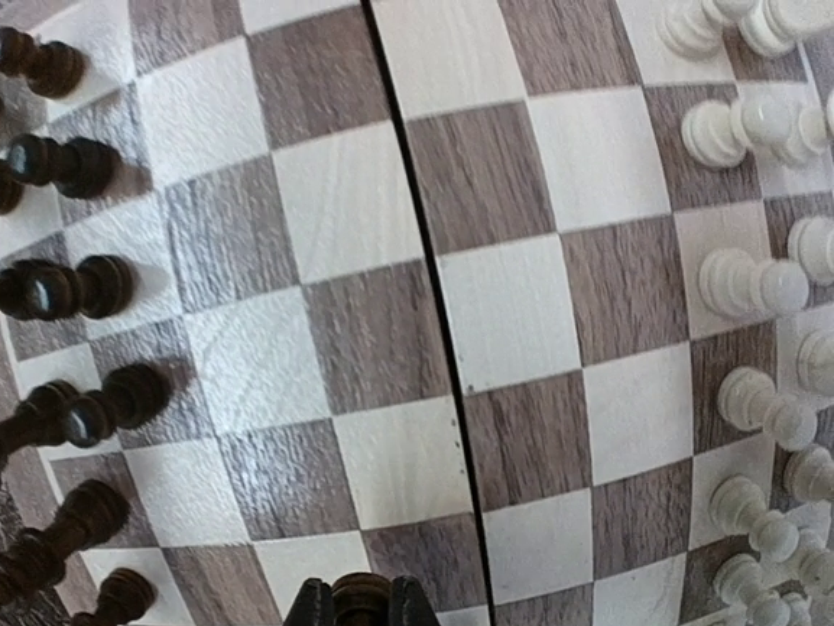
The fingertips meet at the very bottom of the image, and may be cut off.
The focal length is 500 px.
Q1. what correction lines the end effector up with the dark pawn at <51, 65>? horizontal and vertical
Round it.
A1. Move 0.08 m to the left and 0.11 m up.

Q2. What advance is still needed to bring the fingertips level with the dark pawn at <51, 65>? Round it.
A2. I'd say 0.05 m.

